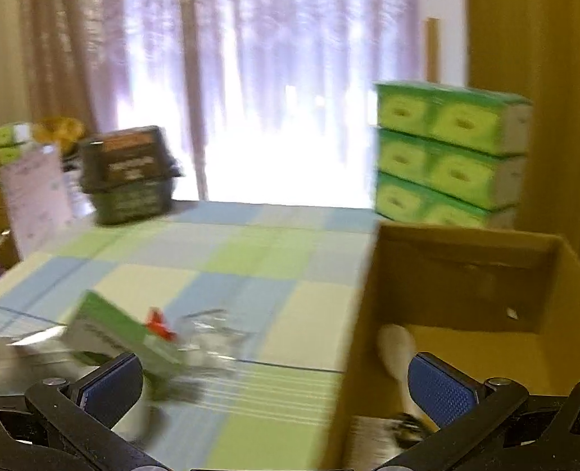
Quick one: depth of the surface at (72, 209)?
Options: 327 centimeters | 158 centimeters
-> 158 centimeters
How much distance separates the camera from the surface at (146, 328)?
Options: 37 centimeters | 124 centimeters | 68 centimeters | 21 centimeters
-> 37 centimeters
quick q: the surface at (445, 186) under 100 centimeters from the cam?
Options: Yes | No
-> Yes
Between the surface at (4, 412) and the surface at (302, 211), which is at greater depth?
Options: the surface at (4, 412) | the surface at (302, 211)
-> the surface at (302, 211)
